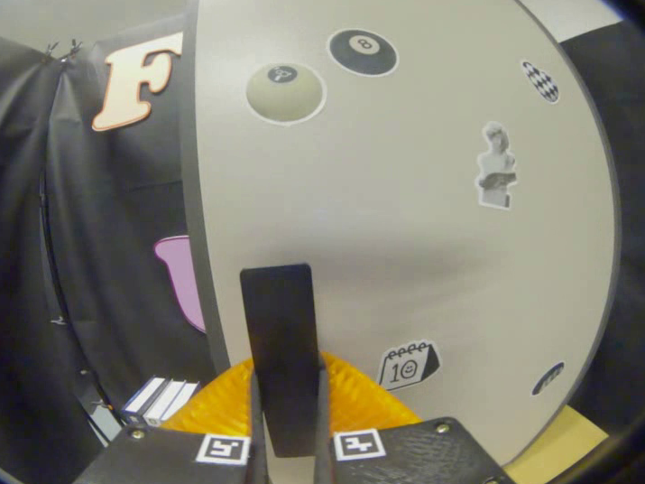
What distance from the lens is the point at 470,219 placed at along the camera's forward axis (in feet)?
0.499

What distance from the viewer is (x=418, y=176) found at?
0.145 meters

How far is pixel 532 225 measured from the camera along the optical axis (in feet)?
0.519

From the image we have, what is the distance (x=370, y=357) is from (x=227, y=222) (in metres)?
0.114

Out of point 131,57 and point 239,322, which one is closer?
point 239,322

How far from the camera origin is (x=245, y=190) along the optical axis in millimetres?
135

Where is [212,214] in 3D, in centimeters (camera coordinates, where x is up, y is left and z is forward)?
(1.5, 5.3, 13.5)

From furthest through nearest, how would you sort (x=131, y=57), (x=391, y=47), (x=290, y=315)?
(x=131, y=57), (x=391, y=47), (x=290, y=315)

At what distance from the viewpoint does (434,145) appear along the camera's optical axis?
0.474 feet

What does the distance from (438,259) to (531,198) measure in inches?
3.37

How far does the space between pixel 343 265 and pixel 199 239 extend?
7.2 centimetres

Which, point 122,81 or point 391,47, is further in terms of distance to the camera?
point 122,81

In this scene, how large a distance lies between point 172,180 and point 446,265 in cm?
58.0

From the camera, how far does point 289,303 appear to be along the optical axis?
0.375 feet

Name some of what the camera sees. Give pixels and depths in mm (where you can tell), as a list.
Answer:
- white cabinet door [392,212]: 146 mm
- desk [555,445]

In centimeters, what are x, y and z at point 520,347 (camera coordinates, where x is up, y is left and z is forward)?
(-8.9, -15.1, 17.2)

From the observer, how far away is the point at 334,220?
0.467 ft

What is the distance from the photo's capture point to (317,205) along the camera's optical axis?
0.140 meters
